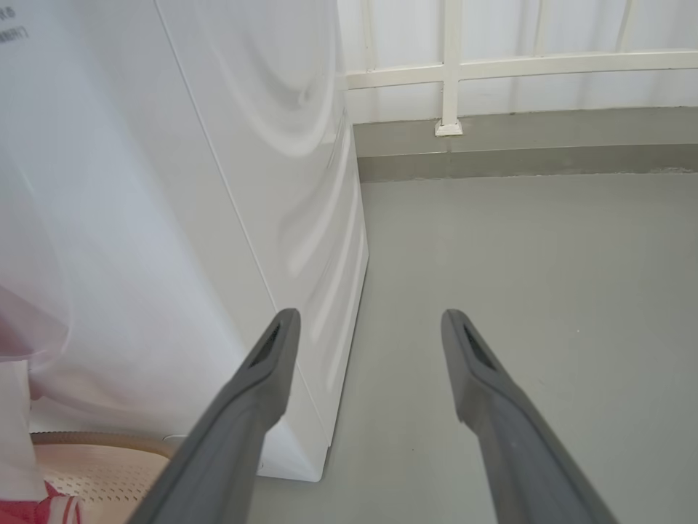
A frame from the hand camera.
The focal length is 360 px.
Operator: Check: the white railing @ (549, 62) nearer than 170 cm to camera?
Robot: Yes
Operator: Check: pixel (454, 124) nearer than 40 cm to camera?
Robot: No
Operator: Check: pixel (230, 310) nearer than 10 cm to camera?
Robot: No
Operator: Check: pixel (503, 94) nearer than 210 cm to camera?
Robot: Yes
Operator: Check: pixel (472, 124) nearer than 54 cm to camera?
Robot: No
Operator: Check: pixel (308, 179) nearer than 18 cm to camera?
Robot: No
